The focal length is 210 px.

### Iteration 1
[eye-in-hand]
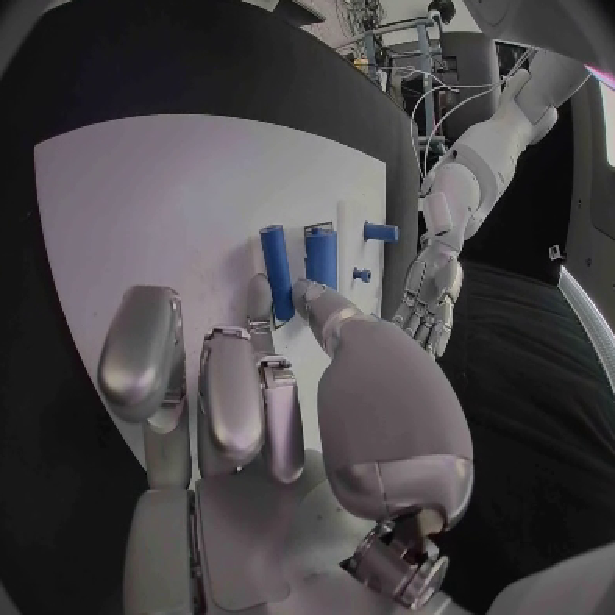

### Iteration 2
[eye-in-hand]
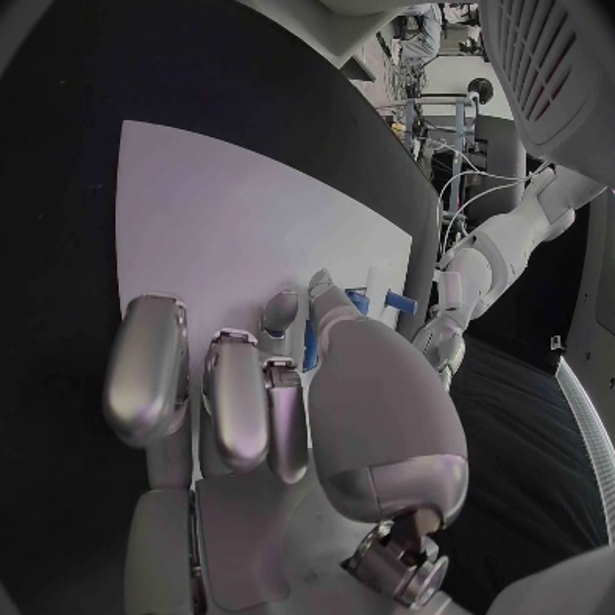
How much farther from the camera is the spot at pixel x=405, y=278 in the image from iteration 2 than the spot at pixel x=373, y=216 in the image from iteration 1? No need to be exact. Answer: 7 cm
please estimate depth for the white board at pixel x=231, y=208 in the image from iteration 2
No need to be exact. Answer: 12 cm
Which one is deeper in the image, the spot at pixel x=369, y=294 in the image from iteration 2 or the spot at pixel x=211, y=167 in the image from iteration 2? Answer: the spot at pixel x=369, y=294 in the image from iteration 2
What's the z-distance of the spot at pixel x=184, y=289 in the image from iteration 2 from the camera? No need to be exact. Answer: 10 cm
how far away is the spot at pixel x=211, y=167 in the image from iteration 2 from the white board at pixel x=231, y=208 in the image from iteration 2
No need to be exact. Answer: 2 cm
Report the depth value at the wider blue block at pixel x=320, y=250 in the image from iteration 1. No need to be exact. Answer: 16 cm
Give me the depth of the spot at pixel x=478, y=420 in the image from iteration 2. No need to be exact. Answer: 109 cm
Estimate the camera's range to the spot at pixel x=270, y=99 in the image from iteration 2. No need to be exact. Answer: 12 cm
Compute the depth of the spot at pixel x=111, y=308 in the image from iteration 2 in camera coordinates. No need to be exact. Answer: 8 cm
